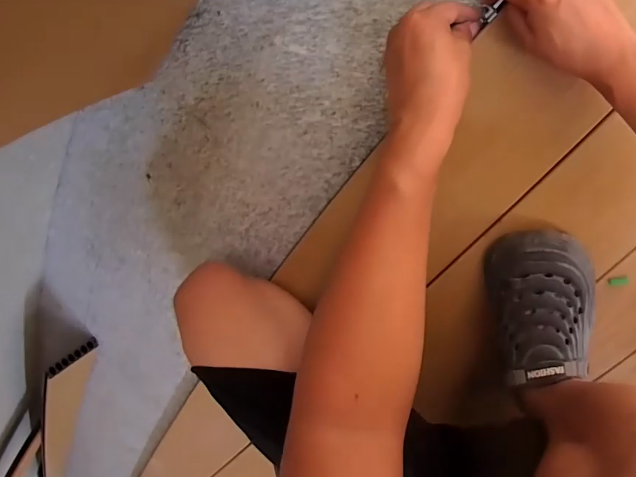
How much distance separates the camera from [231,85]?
487mm

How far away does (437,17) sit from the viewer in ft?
1.056

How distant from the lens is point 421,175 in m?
0.315

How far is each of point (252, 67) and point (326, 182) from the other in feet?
0.502

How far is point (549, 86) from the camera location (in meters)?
0.362

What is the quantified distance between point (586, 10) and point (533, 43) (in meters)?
0.053

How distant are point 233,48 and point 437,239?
12.35 inches

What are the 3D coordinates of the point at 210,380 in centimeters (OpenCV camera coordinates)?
(-13.8, 16.6, 52.0)

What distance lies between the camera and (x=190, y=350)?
1.755 feet

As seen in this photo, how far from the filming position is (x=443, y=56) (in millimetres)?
314

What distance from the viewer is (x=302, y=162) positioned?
0.514 metres

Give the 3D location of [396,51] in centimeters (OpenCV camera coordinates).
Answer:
(5.7, -15.0, 34.1)

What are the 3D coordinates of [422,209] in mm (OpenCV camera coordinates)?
(75, -21, 319)

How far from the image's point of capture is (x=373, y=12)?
15.87 inches

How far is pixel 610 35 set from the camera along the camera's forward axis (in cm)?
27.0
